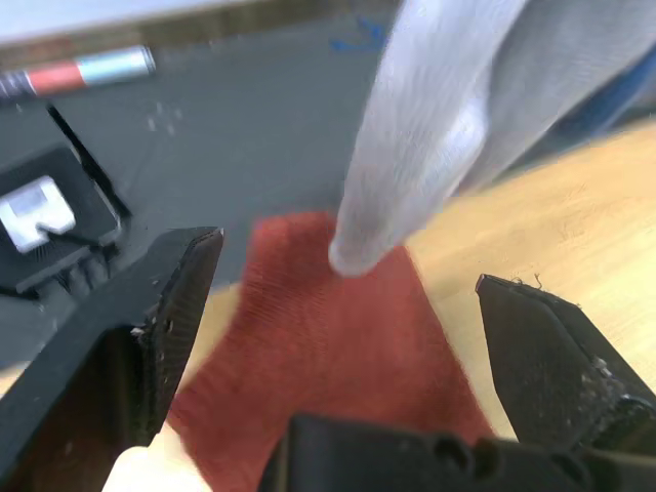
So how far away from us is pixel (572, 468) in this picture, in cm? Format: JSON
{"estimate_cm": 5.3}
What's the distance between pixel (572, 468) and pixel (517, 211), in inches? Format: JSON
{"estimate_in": 4.4}
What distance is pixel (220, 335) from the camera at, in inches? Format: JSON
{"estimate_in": 5.2}
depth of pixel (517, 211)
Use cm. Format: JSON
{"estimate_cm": 15.0}
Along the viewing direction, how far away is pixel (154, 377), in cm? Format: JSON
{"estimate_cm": 6.4}
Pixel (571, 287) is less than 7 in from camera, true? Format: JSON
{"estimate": true}
